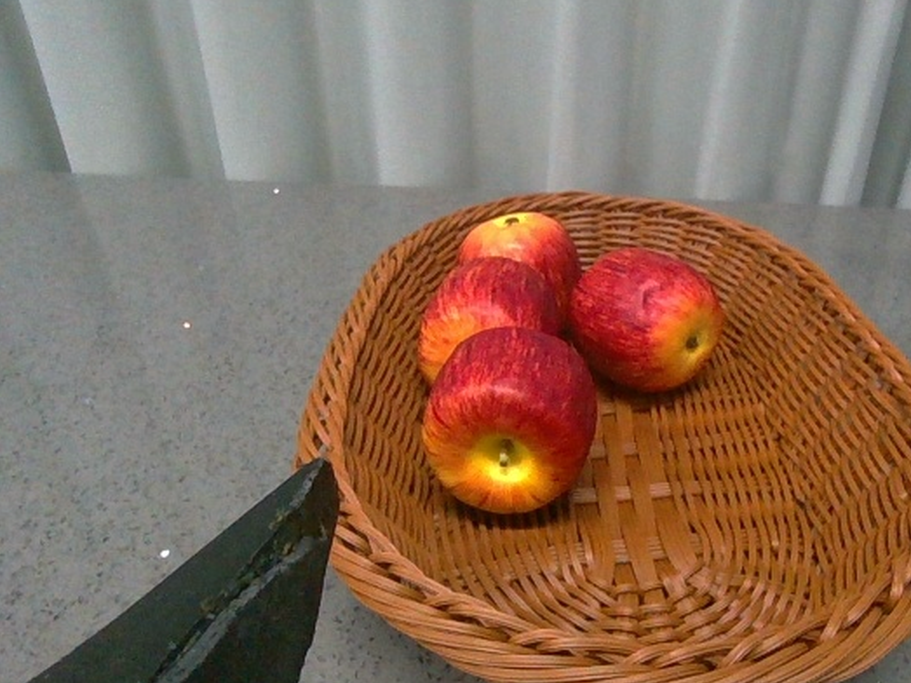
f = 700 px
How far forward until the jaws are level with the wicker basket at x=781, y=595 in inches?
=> 3.4
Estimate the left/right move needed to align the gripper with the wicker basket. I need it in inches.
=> 2.8 right
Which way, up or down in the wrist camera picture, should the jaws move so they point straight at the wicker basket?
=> down
